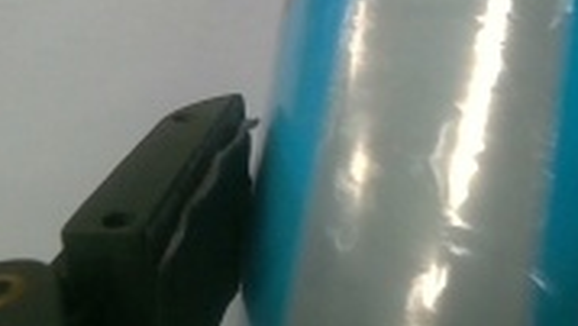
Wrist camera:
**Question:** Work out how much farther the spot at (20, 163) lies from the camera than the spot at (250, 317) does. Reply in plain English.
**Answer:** The gap is 6.9 cm.

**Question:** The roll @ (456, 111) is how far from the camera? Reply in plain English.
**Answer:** Somewhere near 6.6 cm.

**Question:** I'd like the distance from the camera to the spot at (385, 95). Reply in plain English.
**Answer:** The spot at (385, 95) sits about 6.8 cm away.

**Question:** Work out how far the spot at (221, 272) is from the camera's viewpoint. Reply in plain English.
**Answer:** About 8.2 cm.

